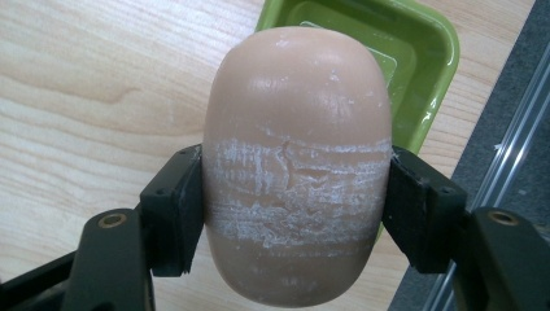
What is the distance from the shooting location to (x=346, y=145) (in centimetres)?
7.3

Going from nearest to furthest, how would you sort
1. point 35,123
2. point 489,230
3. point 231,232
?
1. point 489,230
2. point 231,232
3. point 35,123

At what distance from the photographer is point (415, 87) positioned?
149mm

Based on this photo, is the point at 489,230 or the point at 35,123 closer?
the point at 489,230

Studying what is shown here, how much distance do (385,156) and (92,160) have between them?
0.16 m

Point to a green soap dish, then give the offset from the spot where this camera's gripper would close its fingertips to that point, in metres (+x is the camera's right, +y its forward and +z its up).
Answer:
(420, 58), offset (0.068, 0.035, 0.057)

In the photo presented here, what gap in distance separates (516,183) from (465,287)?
1188 millimetres

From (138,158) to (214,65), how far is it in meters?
0.07

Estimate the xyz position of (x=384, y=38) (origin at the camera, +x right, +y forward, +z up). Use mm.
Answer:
(59, 151, 63)

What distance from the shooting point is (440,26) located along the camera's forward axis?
0.13m

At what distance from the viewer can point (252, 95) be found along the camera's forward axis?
0.07 m

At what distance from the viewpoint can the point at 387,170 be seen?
83 mm

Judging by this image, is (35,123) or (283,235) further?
(35,123)

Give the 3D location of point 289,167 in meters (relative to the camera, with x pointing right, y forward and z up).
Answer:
(0.004, 0.073, -0.003)

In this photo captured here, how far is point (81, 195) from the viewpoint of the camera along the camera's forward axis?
0.551 ft

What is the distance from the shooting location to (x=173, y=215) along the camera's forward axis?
0.07 metres

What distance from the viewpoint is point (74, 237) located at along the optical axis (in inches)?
6.79

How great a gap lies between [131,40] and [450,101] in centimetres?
19.0
